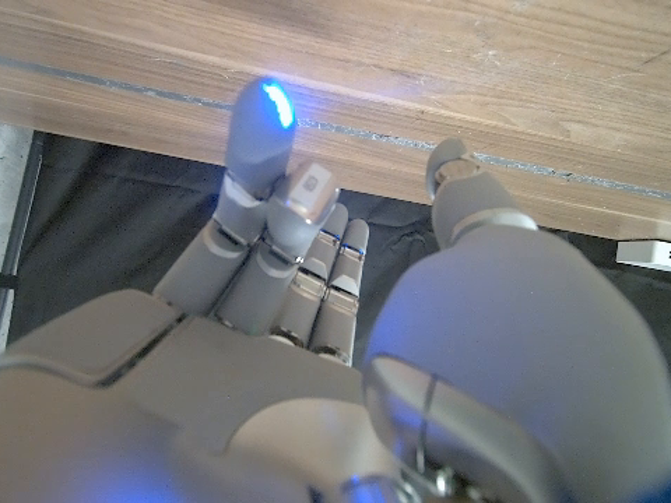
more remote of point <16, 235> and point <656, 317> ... Point <656, 317>.
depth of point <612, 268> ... 31.7 in.
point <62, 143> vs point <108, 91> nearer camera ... Point <108, 91>.
